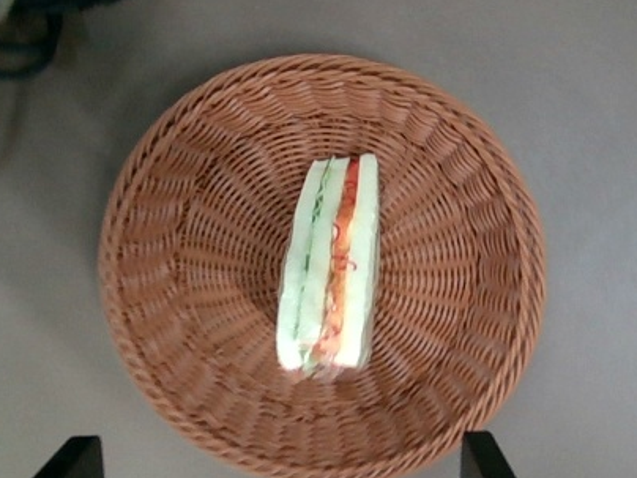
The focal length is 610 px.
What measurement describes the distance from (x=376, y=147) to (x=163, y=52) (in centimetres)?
16.3

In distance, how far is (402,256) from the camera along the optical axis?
0.429 meters

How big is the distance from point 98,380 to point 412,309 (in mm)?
253

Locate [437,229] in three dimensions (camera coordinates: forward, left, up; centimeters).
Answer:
(42.6, -8.4, 0.7)

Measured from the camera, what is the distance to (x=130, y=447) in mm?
500

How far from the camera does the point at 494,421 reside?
466 millimetres

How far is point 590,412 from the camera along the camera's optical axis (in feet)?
1.499

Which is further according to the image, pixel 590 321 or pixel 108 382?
pixel 108 382

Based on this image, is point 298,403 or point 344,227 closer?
point 344,227

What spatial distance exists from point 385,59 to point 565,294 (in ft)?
0.706

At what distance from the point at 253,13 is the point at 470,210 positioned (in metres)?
0.203

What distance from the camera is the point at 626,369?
17.62 inches

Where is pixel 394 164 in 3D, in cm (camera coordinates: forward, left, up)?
(41.9, -5.3, 5.1)

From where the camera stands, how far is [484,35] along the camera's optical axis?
41.2 centimetres

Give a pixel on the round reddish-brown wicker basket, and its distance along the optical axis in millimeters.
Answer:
(191, 376), 454 millimeters

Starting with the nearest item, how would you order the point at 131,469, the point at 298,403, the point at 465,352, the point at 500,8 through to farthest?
the point at 500,8 < the point at 465,352 < the point at 298,403 < the point at 131,469

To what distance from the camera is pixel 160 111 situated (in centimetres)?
44.3

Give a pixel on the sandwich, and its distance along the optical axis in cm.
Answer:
(327,265), 36.3 cm

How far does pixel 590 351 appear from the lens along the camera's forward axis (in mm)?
447
